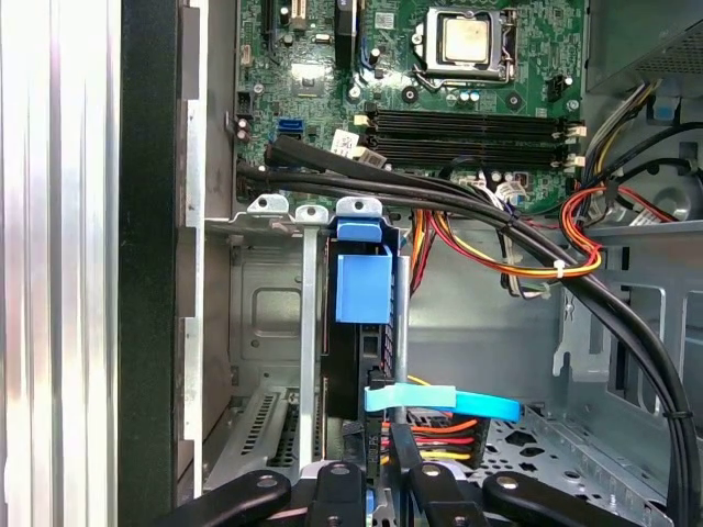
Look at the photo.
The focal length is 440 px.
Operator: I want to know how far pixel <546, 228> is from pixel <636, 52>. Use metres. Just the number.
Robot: 0.122
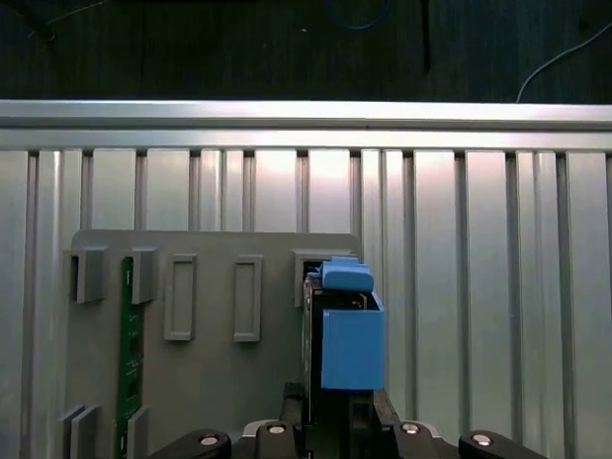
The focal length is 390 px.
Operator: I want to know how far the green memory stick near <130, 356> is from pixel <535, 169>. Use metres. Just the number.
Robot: 0.324
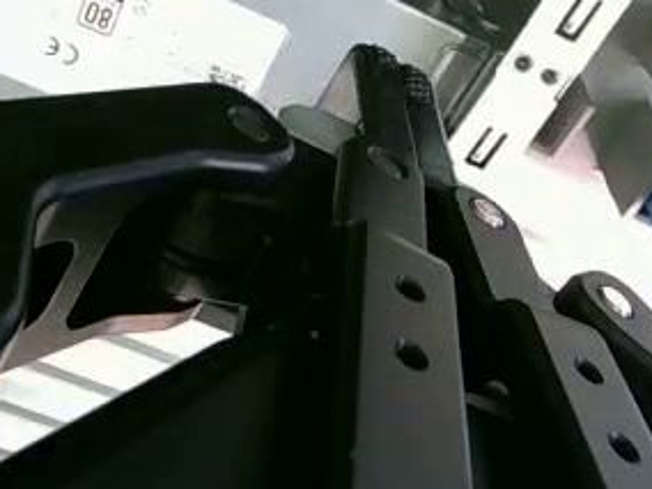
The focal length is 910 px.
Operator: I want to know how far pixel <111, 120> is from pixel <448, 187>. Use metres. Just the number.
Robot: 0.049
